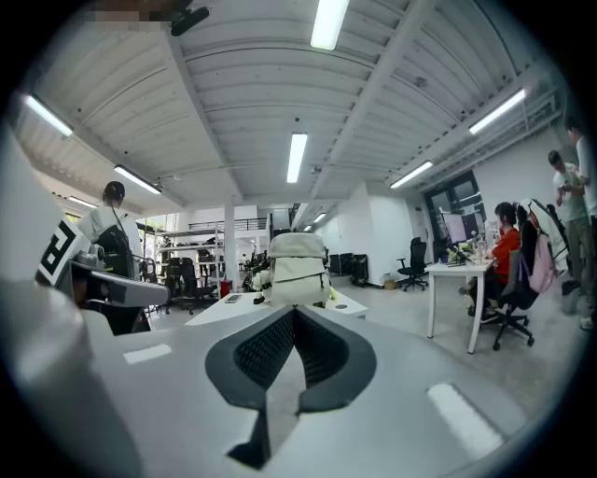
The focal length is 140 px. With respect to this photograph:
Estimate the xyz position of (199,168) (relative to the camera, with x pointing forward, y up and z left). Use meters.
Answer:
(2.239, 1.357, 1.915)

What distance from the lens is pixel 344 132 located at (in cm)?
178.1

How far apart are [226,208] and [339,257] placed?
3.506 metres

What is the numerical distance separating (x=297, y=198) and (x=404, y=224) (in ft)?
10.336

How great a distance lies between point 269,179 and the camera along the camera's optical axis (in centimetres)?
316.5

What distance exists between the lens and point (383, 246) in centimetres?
314.0

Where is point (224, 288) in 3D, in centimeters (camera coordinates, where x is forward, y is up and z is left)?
(302.6, -121.0, 174.8)

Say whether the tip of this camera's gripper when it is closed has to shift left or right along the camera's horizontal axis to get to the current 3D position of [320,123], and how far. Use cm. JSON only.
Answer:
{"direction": "right", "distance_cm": 34.2}

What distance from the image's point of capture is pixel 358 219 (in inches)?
147.07

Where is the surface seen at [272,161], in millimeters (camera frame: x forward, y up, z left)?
(2507, 1501, 481)

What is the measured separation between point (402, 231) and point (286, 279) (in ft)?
13.080

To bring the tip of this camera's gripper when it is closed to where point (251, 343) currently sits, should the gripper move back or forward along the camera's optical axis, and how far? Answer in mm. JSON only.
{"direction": "back", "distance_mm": 49}

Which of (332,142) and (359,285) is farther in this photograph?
(359,285)

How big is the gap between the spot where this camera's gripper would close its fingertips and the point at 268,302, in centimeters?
74.8

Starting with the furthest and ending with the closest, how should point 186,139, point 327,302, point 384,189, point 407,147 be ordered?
point 384,189 > point 407,147 > point 186,139 > point 327,302

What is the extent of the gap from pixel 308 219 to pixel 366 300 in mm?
3669

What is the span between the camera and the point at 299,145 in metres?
1.661

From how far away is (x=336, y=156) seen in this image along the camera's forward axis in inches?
90.01

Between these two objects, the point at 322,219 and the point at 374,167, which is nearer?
the point at 374,167

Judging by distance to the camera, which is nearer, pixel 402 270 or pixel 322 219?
pixel 402 270

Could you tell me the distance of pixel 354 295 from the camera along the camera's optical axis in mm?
2828

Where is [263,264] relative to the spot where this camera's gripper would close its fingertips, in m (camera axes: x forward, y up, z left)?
(0.648, -0.093, 0.181)

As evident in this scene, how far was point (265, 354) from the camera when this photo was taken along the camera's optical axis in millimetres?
65

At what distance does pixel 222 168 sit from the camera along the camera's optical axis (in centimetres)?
221.6

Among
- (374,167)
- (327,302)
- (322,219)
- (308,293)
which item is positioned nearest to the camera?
(308,293)

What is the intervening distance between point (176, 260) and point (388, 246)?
193.30 inches

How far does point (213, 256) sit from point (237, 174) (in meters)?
2.073
